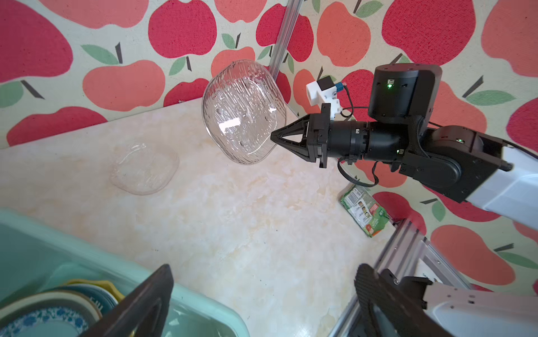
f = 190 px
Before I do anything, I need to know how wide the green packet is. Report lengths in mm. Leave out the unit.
150
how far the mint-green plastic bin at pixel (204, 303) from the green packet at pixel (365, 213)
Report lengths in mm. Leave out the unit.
530
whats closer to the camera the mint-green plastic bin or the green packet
mint-green plastic bin
